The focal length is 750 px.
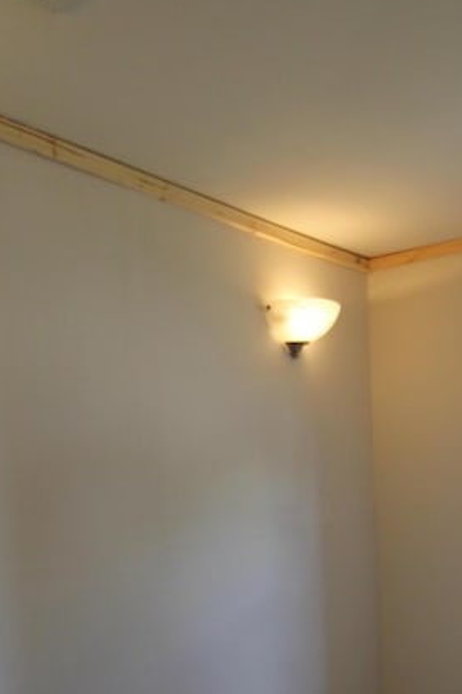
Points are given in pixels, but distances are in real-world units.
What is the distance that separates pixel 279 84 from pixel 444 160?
2.00 feet

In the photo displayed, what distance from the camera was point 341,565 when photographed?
256 centimetres

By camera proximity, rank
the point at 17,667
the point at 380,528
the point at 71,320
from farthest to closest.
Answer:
the point at 380,528, the point at 71,320, the point at 17,667

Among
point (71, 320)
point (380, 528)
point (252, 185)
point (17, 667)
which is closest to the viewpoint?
point (17, 667)

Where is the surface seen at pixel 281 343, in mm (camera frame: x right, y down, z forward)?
(151, 7, 2407)

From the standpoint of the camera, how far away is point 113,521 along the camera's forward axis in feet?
5.80

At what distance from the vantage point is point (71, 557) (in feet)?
5.43

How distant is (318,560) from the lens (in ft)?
8.04

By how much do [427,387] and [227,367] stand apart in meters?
0.86

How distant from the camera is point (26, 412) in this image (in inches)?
64.3

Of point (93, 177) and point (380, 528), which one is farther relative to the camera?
point (380, 528)

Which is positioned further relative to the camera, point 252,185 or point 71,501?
point 252,185

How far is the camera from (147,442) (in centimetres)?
190

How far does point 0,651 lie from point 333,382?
151 centimetres

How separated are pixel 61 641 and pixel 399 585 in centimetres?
148

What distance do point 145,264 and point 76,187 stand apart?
0.83 ft

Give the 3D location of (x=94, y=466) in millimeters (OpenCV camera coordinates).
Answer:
(-324, 286, 1754)

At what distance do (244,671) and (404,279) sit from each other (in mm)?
1484

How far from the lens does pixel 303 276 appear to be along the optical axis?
258 centimetres

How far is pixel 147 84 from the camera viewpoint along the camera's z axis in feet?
5.31

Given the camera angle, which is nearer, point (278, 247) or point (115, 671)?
point (115, 671)

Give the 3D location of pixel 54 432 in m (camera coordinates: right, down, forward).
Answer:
(-0.40, 0.20, 1.68)

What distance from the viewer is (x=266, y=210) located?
233cm
